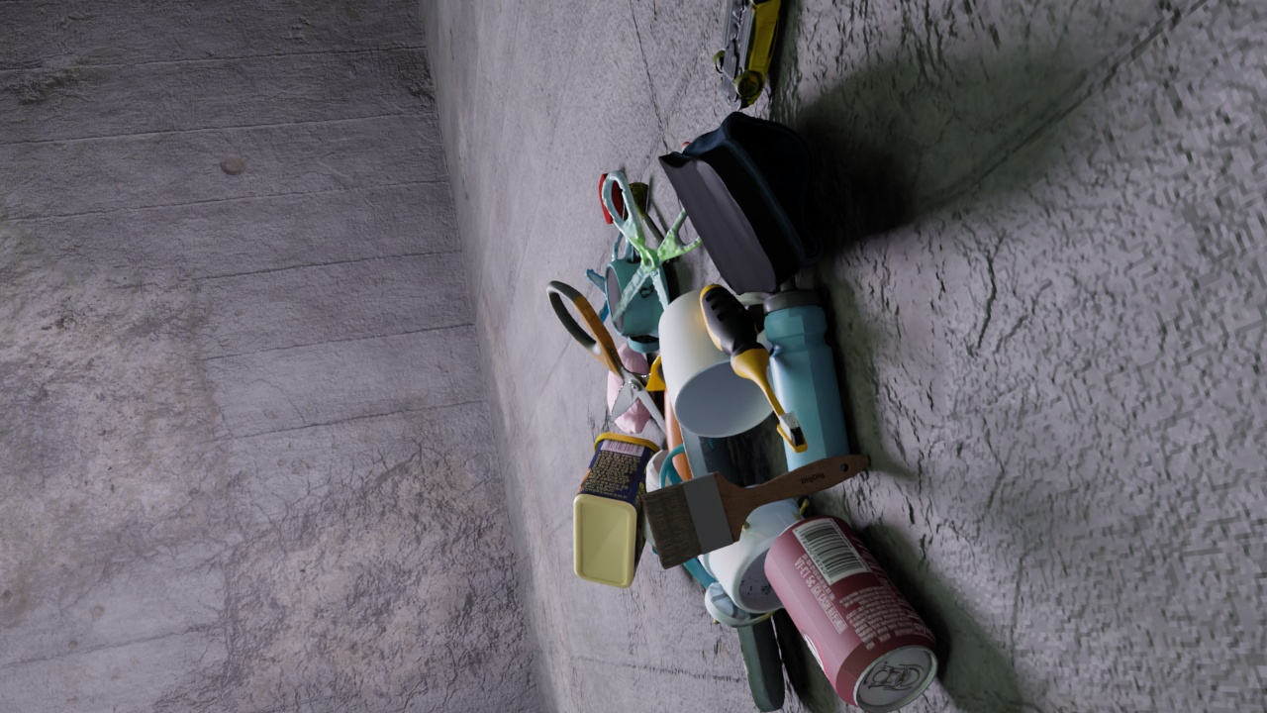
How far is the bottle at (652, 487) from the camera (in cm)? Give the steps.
Edge pixels: (661, 449), (649, 545)
Physical size across the line of sight ~ 10.0 cm
Size in the image = sqrt((661 - 649)**2 + (545 - 449)**2) = 97 px
Focal length ~ 910 px
Depth = focal length * physical size / size in the image = 910 * 10.0 / 97 = 93.8 cm
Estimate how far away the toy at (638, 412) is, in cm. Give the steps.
Edge pixels: (625, 345), (627, 434)
Physical size across the line of sight ~ 9.8 cm
Size in the image = sqrt((627 - 625)**2 + (434 - 345)**2) = 89 px
Depth = focal length * physical size / size in the image = 910 * 9.8 / 89 = 100.2 cm
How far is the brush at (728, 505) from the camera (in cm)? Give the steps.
Edge pixels: (651, 532), (868, 460)
Physical size across the line of sight ~ 13.7 cm
Size in the image = sqrt((868 - 651)**2 + (532 - 460)**2) = 229 px
Depth = focal length * physical size / size in the image = 910 * 13.7 / 229 = 54.4 cm
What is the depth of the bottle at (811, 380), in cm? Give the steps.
Edge pixels: (788, 290), (819, 460)
Physical size across the line of sight ~ 11.1 cm
Size in the image = sqrt((819 - 788)**2 + (460 - 290)**2) = 173 px
Depth = focal length * physical size / size in the image = 910 * 11.1 / 173 = 58.4 cm
